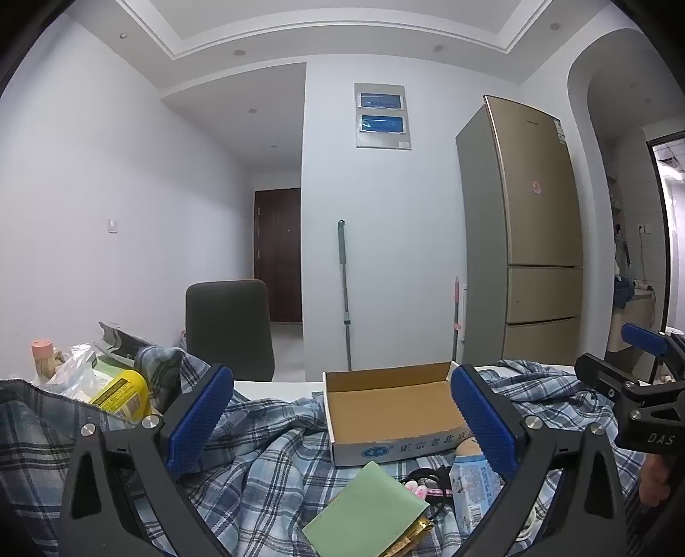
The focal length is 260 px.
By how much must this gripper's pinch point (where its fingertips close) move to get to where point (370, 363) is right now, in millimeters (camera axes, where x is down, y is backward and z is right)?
(391, -1346, 162)

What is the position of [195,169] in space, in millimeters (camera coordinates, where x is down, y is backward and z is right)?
(-1222, -2169, -1498)

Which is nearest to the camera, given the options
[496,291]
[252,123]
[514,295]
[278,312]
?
[514,295]

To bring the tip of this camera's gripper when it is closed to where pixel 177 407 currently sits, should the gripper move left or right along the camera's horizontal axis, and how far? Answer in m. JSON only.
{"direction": "left", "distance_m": 0.056}

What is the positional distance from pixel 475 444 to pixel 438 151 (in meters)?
1.565

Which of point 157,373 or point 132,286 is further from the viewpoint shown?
point 132,286

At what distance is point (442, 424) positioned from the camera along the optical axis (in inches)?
12.61

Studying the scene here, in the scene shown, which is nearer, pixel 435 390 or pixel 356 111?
pixel 435 390

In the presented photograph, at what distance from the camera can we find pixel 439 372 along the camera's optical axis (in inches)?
17.55

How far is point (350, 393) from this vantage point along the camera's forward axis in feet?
1.376

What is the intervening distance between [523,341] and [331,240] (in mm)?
1102

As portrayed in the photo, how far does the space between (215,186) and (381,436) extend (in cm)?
314.9

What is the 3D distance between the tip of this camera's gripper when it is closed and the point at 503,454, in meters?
0.089

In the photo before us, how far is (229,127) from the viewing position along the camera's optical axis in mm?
2235

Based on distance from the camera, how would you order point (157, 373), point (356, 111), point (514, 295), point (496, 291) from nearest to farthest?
point (157, 373), point (514, 295), point (496, 291), point (356, 111)

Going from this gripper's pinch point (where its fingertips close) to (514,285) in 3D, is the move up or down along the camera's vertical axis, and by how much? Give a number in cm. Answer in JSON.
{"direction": "up", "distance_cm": 4.9}

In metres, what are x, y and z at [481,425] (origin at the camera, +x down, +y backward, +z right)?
(0.049, -0.076, 0.050)

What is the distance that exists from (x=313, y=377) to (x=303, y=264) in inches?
25.88

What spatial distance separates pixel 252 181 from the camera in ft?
12.783

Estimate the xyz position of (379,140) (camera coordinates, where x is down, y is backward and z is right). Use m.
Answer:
(-0.873, -1.359, 0.217)

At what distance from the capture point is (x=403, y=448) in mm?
253

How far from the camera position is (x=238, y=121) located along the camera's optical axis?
6.969 ft

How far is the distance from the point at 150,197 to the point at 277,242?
8.139 feet

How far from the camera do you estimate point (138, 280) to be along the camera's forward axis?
4.944 ft

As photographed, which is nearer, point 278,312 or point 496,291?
point 496,291

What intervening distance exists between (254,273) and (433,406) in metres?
4.048

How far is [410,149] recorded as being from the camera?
1.361 metres
